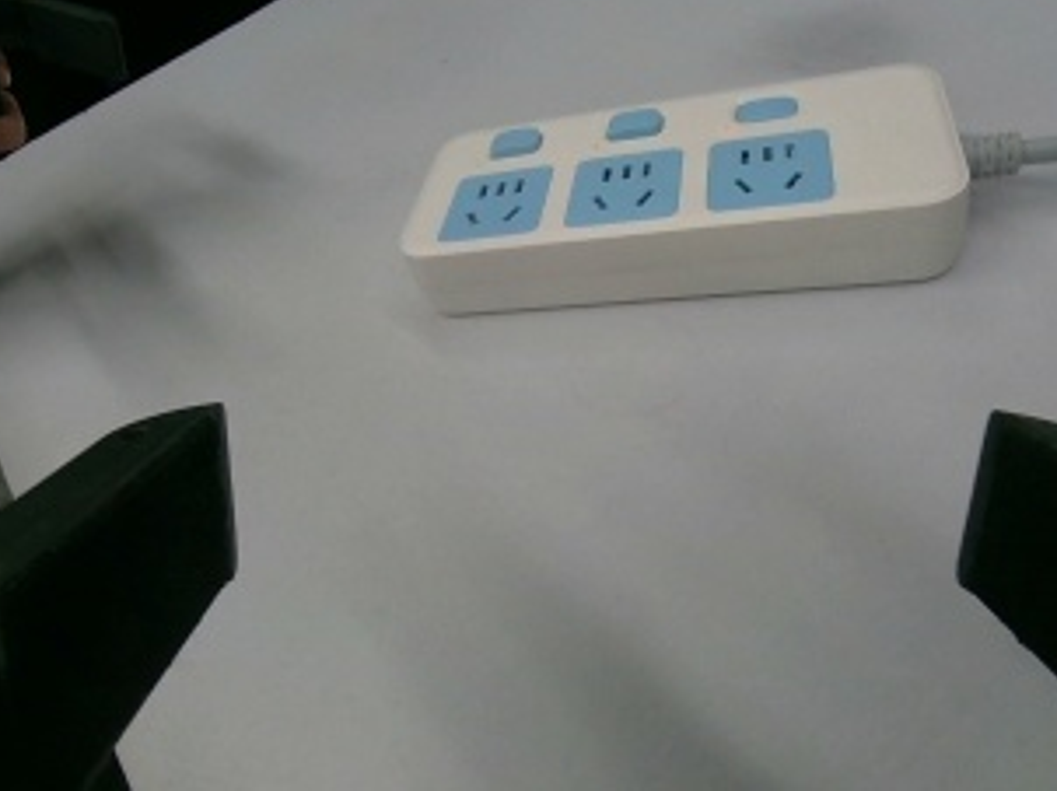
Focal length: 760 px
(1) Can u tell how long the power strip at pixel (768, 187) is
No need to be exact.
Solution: I'd guess 16 cm.
